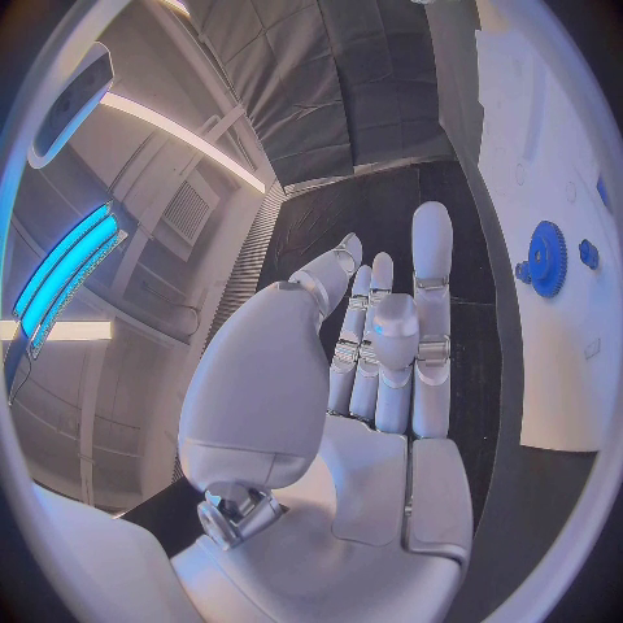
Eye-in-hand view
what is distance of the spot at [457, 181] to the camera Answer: 70.1 centimetres
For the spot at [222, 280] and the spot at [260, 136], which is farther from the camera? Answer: the spot at [222, 280]
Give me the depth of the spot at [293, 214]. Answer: 125.7 centimetres
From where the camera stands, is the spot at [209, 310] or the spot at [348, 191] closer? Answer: the spot at [348, 191]
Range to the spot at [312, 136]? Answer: 95.8 centimetres
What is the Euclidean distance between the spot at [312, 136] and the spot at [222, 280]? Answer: 130.9 centimetres
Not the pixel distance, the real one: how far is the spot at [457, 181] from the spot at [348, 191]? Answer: 69.4 centimetres
